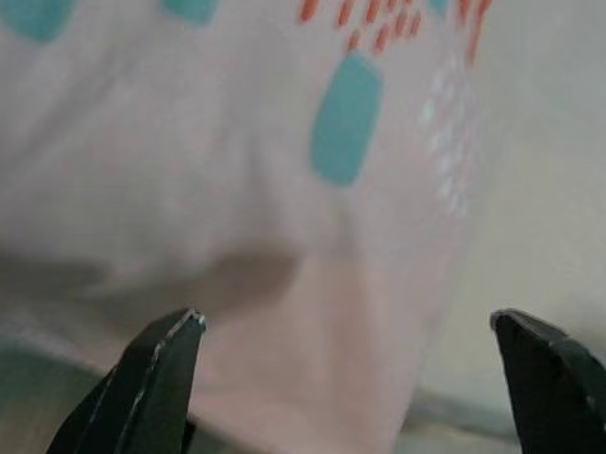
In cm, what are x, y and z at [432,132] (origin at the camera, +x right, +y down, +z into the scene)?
(4.2, -3.0, 16.7)

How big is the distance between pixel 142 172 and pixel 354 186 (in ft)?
0.198

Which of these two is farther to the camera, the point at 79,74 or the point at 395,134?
the point at 395,134

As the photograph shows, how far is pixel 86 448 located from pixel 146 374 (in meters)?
0.014

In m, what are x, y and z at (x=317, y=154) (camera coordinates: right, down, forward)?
(0.004, -0.020, 0.143)

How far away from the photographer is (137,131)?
0.384 feet

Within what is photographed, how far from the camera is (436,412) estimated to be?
324mm

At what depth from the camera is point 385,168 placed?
0.156 meters

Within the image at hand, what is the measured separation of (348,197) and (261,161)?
0.030 m

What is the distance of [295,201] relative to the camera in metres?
0.145

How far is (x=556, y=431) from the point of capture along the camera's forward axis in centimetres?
8.6

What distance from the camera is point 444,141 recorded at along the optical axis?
17.2cm

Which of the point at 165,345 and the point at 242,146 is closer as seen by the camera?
the point at 165,345

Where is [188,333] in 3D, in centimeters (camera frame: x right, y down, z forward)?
(-2.3, 2.1, 10.3)

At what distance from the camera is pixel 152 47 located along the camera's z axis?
11.4cm

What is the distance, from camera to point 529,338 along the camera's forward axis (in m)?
0.098

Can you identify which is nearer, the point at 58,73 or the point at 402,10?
the point at 58,73

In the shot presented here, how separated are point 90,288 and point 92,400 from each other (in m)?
0.071

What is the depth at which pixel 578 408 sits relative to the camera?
0.262 ft
